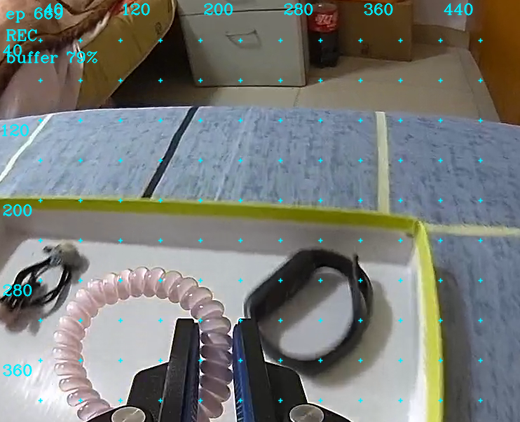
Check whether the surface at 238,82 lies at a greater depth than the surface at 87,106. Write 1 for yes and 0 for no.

1

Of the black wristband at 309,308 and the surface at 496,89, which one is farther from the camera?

the surface at 496,89

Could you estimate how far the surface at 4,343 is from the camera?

8.2 in

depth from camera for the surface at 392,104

49.8 in

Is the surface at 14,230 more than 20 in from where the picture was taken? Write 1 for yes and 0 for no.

0

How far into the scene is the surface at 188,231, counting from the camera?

9.5 in

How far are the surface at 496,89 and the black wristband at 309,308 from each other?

49.6 in

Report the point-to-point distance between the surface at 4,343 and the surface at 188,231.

5.0 in

